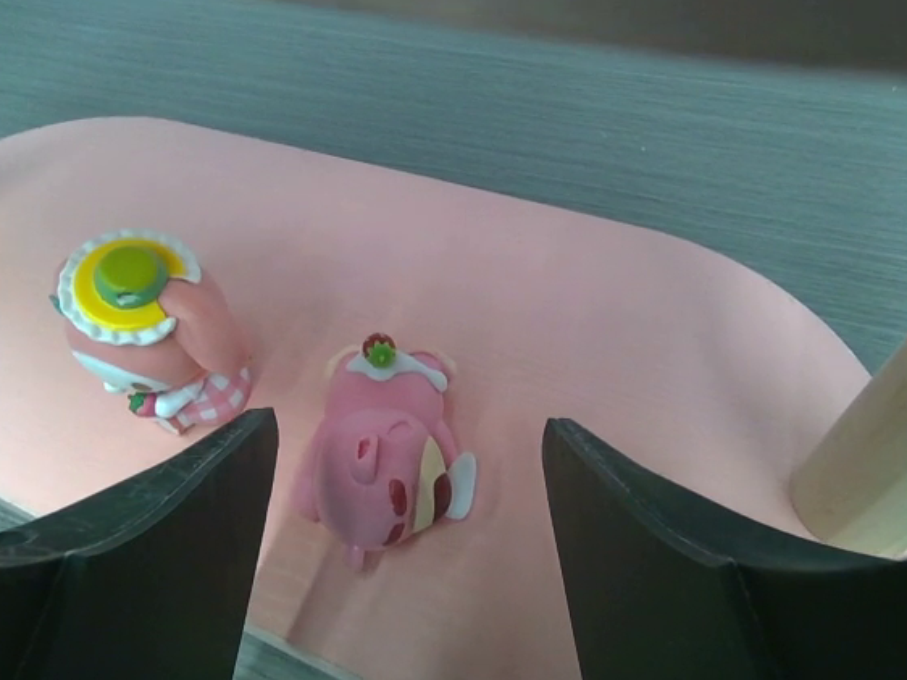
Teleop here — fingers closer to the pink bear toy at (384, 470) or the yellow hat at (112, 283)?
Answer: Of the two candidates, the pink bear toy at (384, 470) and the yellow hat at (112, 283), the one nearest the TCP is the pink bear toy.
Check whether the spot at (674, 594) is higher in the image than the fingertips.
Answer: No.
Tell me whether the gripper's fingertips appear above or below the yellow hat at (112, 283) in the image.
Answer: The gripper's fingertips appear below the yellow hat at (112, 283) in the image.
